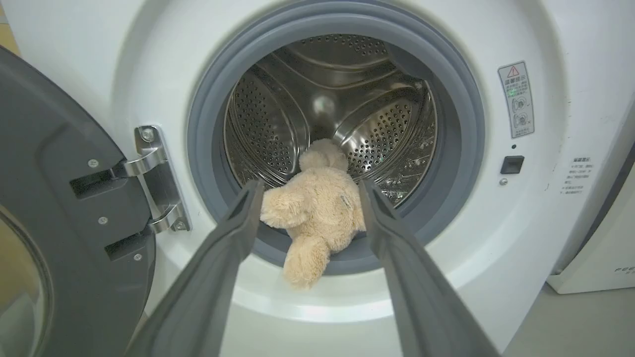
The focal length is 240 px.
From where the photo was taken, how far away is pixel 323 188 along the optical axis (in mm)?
341

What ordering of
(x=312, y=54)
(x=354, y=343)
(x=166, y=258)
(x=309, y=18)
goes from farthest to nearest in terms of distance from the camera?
(x=312, y=54) → (x=354, y=343) → (x=166, y=258) → (x=309, y=18)

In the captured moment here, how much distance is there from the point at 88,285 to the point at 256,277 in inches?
7.73

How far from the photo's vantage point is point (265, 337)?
39.8 cm

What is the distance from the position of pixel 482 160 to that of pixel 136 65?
385 mm

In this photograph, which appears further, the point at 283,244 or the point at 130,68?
the point at 283,244

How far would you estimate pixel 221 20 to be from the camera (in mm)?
221

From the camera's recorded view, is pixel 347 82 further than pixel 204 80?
Yes

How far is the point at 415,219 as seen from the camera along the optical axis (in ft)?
1.11

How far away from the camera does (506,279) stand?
329 mm

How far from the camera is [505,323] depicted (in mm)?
375

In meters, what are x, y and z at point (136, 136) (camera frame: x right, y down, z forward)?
(-0.196, -0.041, 0.264)

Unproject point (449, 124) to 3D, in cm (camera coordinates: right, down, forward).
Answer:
(15.8, -5.7, 27.9)

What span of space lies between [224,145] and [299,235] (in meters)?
0.16

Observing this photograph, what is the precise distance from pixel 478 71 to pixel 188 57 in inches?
11.26

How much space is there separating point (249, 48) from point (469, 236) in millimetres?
352

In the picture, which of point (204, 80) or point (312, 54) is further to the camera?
point (312, 54)

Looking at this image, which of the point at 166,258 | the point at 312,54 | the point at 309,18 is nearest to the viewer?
the point at 309,18

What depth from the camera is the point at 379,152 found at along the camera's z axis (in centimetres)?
65.3

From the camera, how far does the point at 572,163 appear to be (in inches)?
9.89

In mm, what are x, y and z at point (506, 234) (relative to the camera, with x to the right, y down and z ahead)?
(251, 80, 306)

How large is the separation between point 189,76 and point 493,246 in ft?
1.38

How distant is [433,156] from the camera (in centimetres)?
33.2
